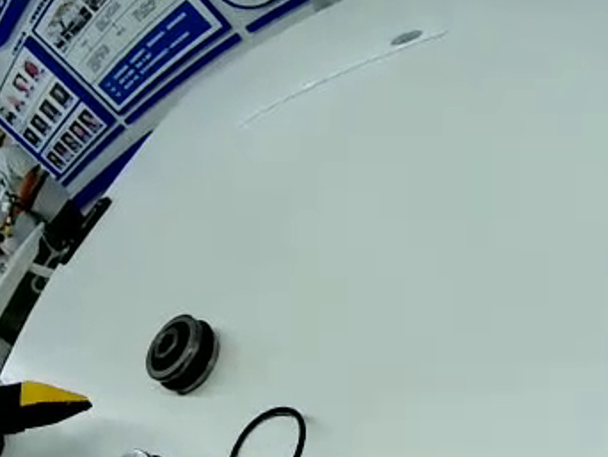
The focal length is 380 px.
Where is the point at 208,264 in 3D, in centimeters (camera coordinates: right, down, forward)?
(-6.8, 2.5, 26.2)

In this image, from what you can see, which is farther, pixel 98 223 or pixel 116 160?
pixel 116 160

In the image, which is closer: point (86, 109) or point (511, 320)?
point (511, 320)

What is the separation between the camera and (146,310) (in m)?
0.271

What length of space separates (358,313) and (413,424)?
5.8 cm

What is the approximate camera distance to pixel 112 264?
395 millimetres

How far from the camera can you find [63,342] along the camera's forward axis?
33.8 cm

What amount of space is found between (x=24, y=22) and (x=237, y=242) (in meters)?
3.093

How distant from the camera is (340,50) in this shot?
0.471 metres

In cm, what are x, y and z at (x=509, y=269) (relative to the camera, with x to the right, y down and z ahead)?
(8.2, 1.3, 13.3)

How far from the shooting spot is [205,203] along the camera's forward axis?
13.69 inches

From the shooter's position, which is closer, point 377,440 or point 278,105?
point 377,440

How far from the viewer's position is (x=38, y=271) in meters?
1.672

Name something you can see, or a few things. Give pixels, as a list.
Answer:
- thin black rubber ring (269,447)

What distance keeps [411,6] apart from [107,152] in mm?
3094

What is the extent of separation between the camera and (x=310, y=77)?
449 mm

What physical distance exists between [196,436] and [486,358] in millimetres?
135

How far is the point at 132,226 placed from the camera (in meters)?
0.448
